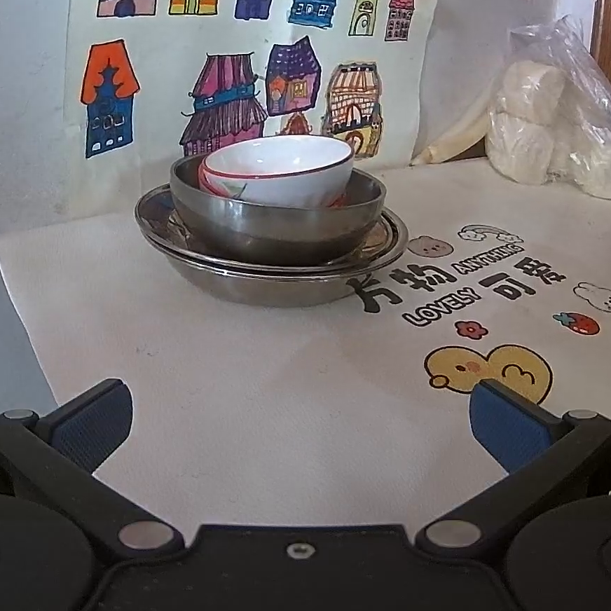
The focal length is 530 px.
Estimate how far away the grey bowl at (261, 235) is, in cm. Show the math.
True span ≈ 11.0 cm
Edge pixels: (174, 205), (375, 223)
Span in the image = √((375 − 174)² + (223 − 205)²) = 202 px
Distance = focal length × true span / span in the image = 530 × 11.0 / 202 = 28.9 cm
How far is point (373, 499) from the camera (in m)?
0.174
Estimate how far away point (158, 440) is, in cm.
19.2
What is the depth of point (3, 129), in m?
0.299
